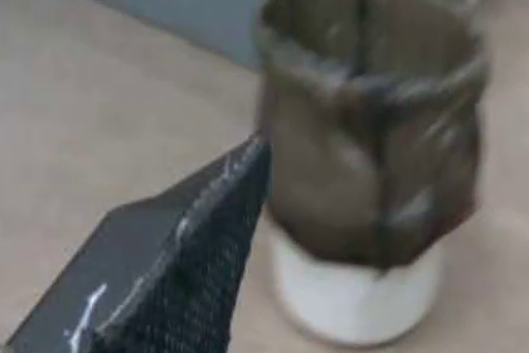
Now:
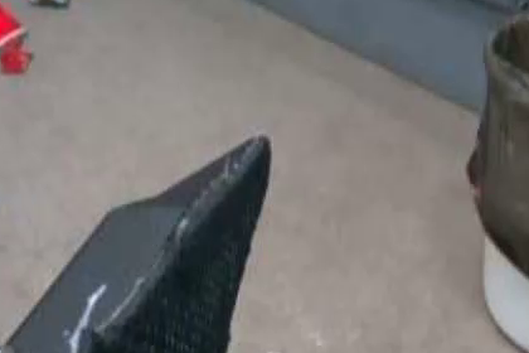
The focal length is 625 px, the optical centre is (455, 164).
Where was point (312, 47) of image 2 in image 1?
[94, 16]
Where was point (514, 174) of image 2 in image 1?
[287, 152]
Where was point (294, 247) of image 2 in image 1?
[48, 252]
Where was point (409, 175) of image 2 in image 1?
[200, 157]
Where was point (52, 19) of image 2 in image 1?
out of view
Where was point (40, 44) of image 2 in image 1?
out of view
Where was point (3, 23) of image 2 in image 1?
out of view
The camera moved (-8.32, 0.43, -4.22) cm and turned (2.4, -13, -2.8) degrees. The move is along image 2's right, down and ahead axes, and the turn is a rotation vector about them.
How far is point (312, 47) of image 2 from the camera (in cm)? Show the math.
Same point in image 1: (94, 16)
Lens distortion: small, but non-square pixels can throw off triangulation
Estimated depth ~ 130.5 cm
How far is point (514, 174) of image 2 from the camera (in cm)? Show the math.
Same point in image 1: (287, 152)
Lens distortion: small
Without the rotation = (287, 152) rotated by (-2.4, 13, 2.8) degrees = (433, 174)
Parallax in x = 433 - 514 = -81 px
Pixels from centre = 433 - 455 = -22 px
Depth = (focal length * move right - pixels from centre * move ahead) / parallax = (625 * (-8.32) - (-22) * (-4.22)) / (-81) = (-5200 - 92.84) / (-81) = -5292.84 / (-81) = 65.3 cm
